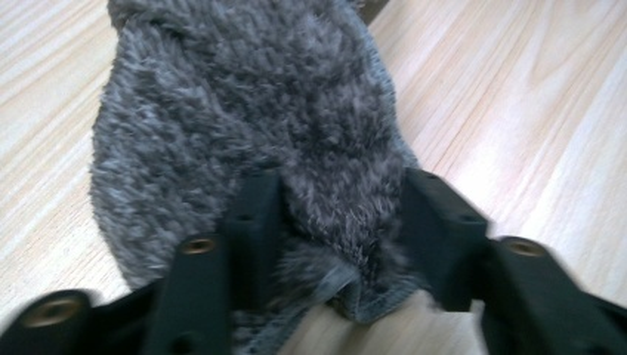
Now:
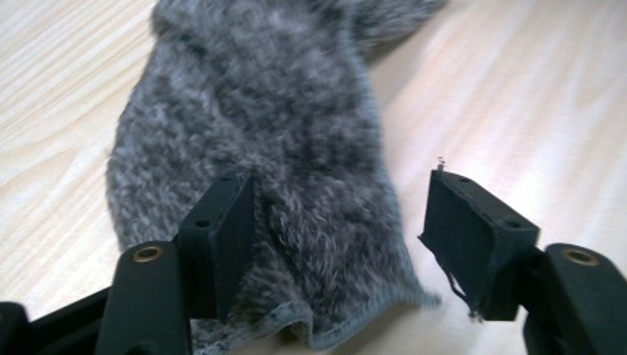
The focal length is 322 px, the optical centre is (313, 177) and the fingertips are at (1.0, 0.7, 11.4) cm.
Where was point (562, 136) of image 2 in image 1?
[512, 117]
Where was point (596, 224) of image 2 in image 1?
[543, 211]
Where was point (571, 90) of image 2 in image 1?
[523, 66]
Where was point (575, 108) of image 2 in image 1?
[527, 86]
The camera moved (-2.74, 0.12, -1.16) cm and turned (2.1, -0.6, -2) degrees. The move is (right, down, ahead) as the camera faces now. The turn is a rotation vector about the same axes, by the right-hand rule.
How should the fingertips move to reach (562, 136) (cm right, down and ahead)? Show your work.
Match in image 1: (512, 117)
Lens distortion: small
Without the rotation = (512, 117) rotated by (-2.1, 0.6, 2) degrees = (517, 136)
Shift in x = 517 - 562 = -45 px
Pixels from centre = 517 - 313 = 204 px
Depth = (focal length * move right - pixels from centre * move ahead) / shift = (322 * (-2.74) - 204 * (-1.16)) / (-45) = (-882.28 - (-236.64)) / (-45) = -645.64 / (-45) = 14.3 cm
Right of the camera = (x - centre x) * depth / focal length = (562 - 313) * 14.3 / 322 = 11.1 cm
Down from the camera = (y - centre y) * depth / focal length = (136 - 177) * 14.3 / 322 = -1.8 cm
From the fingertips = (right, down, depth) - fingertips = (11.1, -1.8, 14.3) - (1.0, 0.7, 11.4) = (10.1, -2.5, 2.9) cm
Between the fingers? no
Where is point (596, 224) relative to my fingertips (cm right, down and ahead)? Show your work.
Match in image 1: (543, 211)
Lens distortion: small
Without the rotation = (543, 211) rotated by (-2.1, 0.6, 2) degrees = (548, 231)
Shift in x = 548 - 596 = -48 px
Pixels from centre = 548 - 313 = 235 px
Depth = (focal length * move right - pixels from centre * move ahead) / shift = (322 * (-2.74) - 235 * (-1.16)) / (-48) = (-882.28 - (-272.6)) / (-48) = -609.68 / (-48) = 12.7 cm
Right of the camera = (x - centre x) * depth / focal length = (596 - 313) * 12.7 / 322 = 11.2 cm
Down from the camera = (y - centre y) * depth / focal length = (224 - 177) * 12.7 / 322 = 1.9 cm
From the fingertips = (right, down, depth) - fingertips = (11.2, 1.9, 12.7) - (1.0, 0.7, 11.4) = (10.2, 1.2, 1.3) cm
Between the fingers? no
